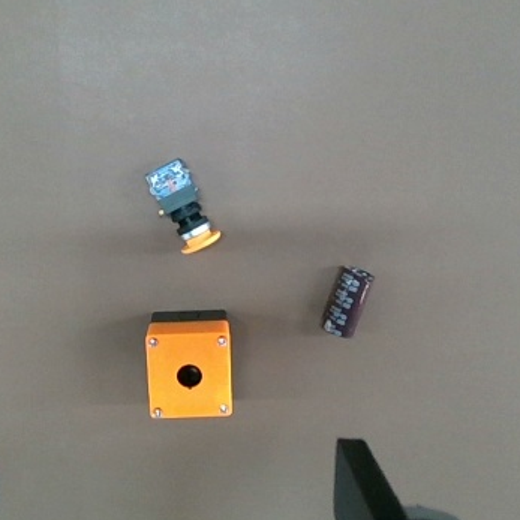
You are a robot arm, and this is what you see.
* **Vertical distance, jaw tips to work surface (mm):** 379
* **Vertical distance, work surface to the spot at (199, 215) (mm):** 18
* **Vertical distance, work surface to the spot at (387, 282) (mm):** 0
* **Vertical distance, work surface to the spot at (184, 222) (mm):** 21
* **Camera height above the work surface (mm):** 527
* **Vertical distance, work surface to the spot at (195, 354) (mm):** 60
